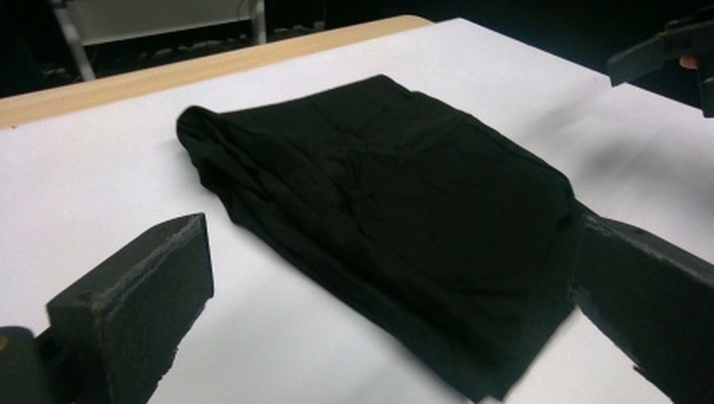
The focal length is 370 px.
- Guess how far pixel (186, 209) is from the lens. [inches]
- 9.4 inches.
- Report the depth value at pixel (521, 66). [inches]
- 18.4 inches.
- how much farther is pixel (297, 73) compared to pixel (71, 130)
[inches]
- 4.4 inches.
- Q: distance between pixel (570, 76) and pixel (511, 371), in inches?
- 16.4 inches.
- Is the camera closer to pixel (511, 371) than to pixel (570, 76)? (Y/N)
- Y.
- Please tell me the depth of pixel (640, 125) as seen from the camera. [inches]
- 15.1 inches.
